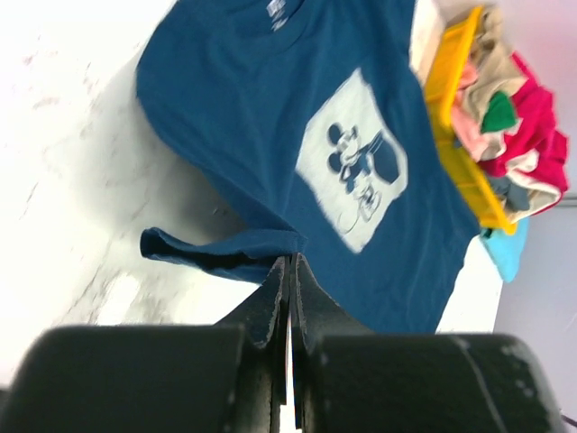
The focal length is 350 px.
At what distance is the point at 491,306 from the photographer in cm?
81.0

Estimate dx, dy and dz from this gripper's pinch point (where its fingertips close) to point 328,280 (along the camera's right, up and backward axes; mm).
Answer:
(45, -58, -285)

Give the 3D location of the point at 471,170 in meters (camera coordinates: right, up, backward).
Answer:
(0.295, 0.078, -0.584)

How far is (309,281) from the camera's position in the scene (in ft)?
0.356

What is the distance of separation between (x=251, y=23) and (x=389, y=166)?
27.5 cm

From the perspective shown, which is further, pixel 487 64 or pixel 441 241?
pixel 441 241

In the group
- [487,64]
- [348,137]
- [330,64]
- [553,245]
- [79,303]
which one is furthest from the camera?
[553,245]

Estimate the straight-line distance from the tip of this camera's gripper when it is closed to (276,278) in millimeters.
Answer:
37

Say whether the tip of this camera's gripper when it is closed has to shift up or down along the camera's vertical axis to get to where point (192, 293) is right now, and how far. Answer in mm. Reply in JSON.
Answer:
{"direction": "down", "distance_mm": 50}

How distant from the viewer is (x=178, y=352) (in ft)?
0.106

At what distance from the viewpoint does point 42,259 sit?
0.796ft

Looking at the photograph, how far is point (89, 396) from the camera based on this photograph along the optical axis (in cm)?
3.0

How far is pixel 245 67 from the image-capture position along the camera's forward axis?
0.339 meters

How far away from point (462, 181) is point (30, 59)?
0.622m

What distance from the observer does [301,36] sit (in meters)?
0.389

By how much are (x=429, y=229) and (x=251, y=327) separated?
1.844 ft

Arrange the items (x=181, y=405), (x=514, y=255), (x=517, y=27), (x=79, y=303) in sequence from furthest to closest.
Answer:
(x=514, y=255), (x=517, y=27), (x=79, y=303), (x=181, y=405)

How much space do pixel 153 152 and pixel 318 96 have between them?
20.5cm

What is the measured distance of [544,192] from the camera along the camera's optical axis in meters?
0.653

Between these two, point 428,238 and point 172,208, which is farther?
point 428,238

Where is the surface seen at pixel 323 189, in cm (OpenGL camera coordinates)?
(3.5, 3.3, -42.2)

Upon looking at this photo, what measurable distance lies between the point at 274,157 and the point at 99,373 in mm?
339

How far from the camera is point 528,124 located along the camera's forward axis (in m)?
0.541

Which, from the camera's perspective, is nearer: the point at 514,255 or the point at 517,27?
the point at 517,27

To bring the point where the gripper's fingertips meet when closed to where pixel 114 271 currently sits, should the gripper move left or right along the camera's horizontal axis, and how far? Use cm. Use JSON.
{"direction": "left", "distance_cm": 13.8}

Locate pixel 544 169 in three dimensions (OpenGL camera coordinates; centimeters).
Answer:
(44.6, 8.7, -62.1)

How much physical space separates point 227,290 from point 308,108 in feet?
0.708
